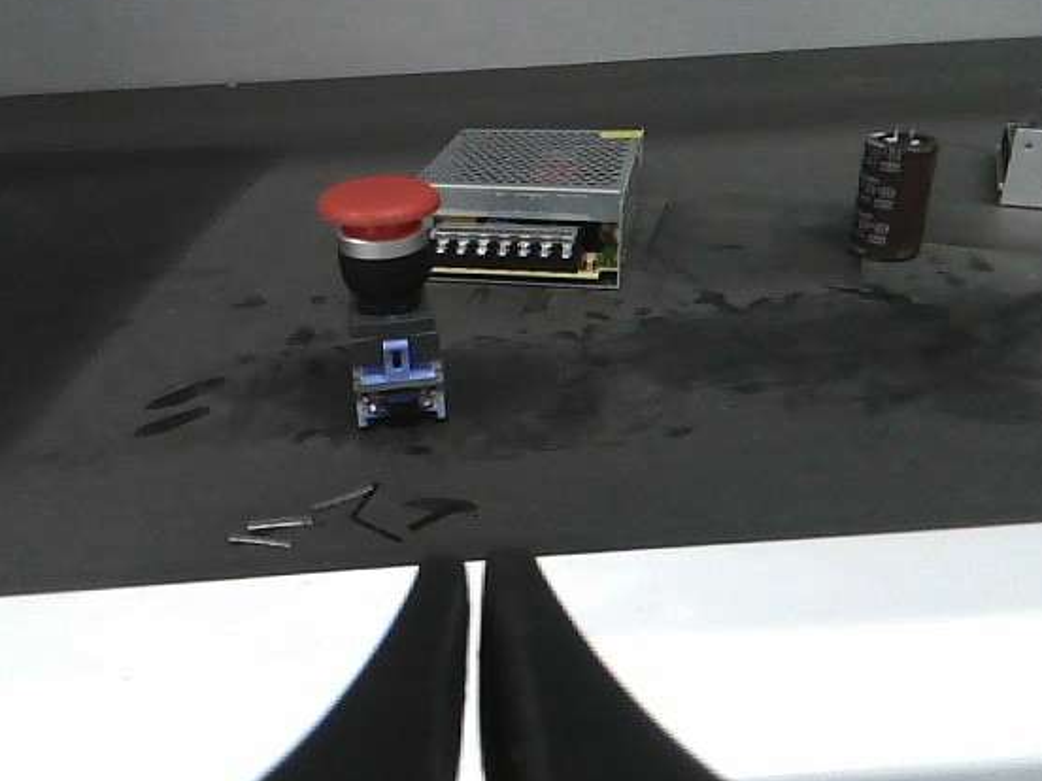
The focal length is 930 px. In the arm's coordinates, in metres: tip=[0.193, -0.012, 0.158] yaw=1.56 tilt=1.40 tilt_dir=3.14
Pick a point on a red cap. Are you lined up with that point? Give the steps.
Red cap: at (376, 208)
Going straight down, the gripper lands: below the picture
Gap right in the picture: about -0.028 m
Gap up in the picture: about 0.184 m
Picture right, in the arm's axes = (cos(yaw), sin(yaw)) = (cos(1.56), sin(1.56)) = (0.011, 1.000)
Picture up, in the arm's axes = (-sin(yaw), cos(yaw)) = (-1.000, 0.011)
Move = gap right * picture right + gap up * picture up = -0.028 * (0.011, 1.000) + 0.184 * (-1.000, 0.011) = (-0.184, -0.026) m
Goal = tip + move = (0.193, -0.012) + (-0.184, -0.026) = (0.009, -0.038) m
Length of the move = sqrt((-0.184)^2 + (-0.026)^2) = 0.186 m
Lined up (within 0.02 m)? 0.186 >= 0.02, so no
